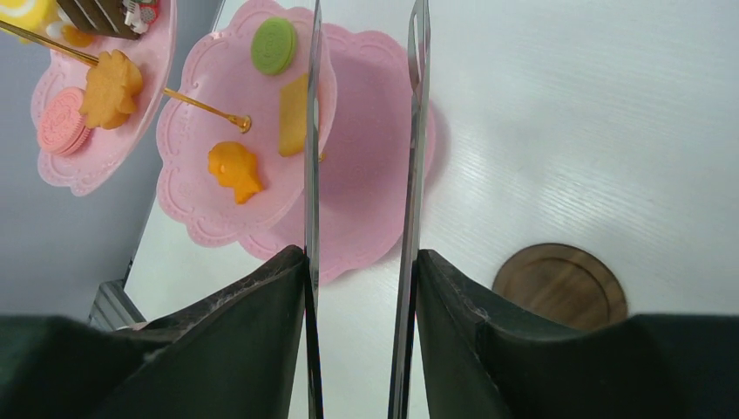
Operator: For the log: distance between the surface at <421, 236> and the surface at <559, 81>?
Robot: ~6.4 inches
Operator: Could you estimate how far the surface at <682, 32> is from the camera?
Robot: ~9.7 inches
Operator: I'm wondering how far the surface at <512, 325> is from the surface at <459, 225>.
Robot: ~9.8 inches
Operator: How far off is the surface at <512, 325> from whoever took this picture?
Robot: ~2.9 inches
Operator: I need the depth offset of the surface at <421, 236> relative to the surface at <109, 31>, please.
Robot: ~4.9 inches
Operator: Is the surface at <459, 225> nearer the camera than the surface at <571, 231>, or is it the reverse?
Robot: the surface at <571, 231>
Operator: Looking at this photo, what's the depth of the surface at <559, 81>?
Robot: ~11.1 inches
